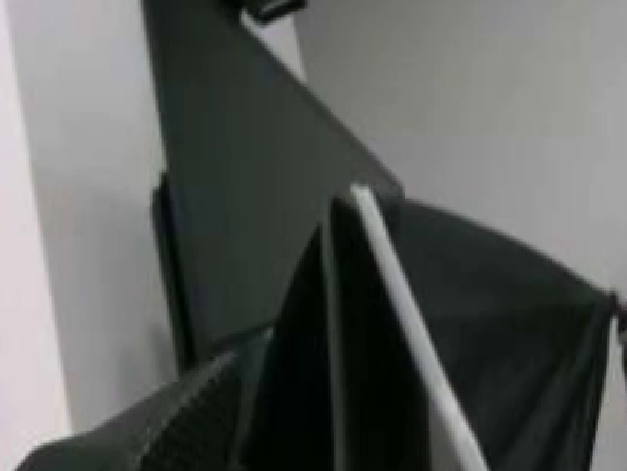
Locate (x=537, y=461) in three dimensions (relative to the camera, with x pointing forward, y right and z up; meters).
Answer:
(1.211, 0.377, -0.287)

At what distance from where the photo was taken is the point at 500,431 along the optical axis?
1225 millimetres

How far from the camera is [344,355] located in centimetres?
116.5

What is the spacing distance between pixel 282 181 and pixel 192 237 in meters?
0.284

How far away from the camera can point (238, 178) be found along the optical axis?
101.3 centimetres

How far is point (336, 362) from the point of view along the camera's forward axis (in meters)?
1.136

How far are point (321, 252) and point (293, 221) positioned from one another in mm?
75

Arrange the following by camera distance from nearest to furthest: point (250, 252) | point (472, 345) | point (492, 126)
point (250, 252) → point (472, 345) → point (492, 126)

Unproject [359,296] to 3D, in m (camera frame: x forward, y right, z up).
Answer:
(1.277, 0.080, -0.079)

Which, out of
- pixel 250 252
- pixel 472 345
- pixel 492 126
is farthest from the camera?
pixel 492 126

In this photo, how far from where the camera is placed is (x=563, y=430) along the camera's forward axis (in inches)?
48.44

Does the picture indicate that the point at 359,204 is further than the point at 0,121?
Yes

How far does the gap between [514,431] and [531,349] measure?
12.2cm

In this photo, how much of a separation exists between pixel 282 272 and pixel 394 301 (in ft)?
1.021

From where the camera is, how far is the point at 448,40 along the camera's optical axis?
3.050m

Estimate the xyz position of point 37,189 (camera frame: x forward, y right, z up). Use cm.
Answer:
(103.2, -33.1, 3.8)

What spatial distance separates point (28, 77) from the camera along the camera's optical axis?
1082 mm

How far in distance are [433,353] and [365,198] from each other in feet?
0.794

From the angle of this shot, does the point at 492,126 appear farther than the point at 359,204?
Yes

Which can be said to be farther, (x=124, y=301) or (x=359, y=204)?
(x=359, y=204)

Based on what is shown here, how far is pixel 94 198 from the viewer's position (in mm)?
1127

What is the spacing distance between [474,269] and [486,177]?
163.6 cm

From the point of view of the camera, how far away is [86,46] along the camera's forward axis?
1.214 meters
